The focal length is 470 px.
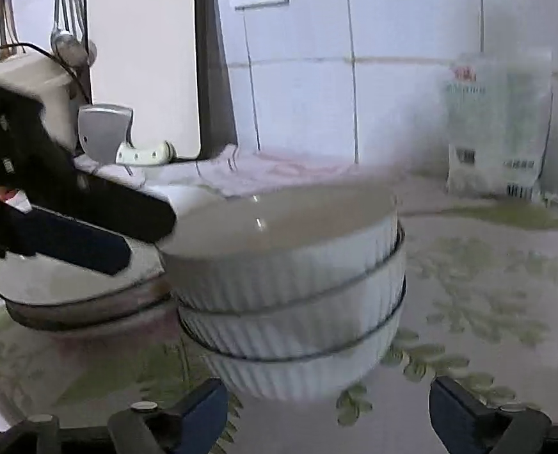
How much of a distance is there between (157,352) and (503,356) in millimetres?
223

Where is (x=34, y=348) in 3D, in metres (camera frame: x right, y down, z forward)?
(-0.191, 0.087, 0.325)

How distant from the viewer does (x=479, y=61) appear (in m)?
0.426

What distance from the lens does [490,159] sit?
0.429 m

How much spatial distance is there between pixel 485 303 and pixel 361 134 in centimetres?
31.1

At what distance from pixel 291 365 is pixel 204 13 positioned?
1.746 ft

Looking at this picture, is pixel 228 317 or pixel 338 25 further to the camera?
pixel 338 25

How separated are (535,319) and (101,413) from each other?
28.7cm

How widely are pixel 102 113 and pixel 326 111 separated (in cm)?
39.5

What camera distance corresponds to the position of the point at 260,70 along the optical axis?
24.08 inches

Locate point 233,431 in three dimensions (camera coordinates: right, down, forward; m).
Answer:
(-0.026, 0.107, 0.236)

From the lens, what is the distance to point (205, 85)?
2.040ft

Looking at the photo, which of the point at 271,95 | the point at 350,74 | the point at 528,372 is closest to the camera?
the point at 528,372

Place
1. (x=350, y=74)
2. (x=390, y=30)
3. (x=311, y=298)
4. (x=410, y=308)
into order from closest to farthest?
(x=311, y=298) → (x=410, y=308) → (x=390, y=30) → (x=350, y=74)

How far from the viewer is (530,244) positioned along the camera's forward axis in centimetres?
36.8

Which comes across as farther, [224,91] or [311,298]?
[224,91]

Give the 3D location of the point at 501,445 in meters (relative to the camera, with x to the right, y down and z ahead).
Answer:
(0.040, 0.039, 0.072)

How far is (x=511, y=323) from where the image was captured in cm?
28.3

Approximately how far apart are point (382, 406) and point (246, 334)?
95mm

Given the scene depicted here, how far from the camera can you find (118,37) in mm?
688

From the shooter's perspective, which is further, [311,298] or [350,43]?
[350,43]

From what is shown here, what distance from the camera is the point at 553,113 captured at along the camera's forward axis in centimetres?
41.5

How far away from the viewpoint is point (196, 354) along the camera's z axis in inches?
11.77
